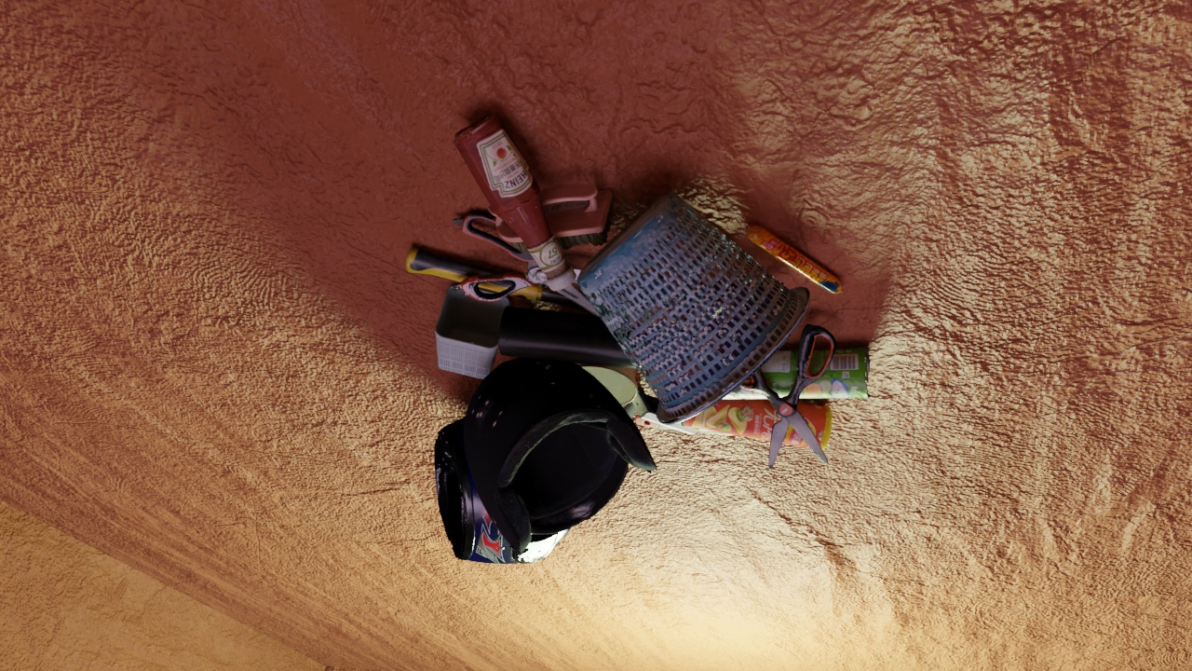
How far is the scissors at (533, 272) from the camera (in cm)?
109.5
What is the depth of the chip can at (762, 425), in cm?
128.9
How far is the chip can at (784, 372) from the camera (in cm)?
118.7
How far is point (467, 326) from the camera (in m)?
1.175
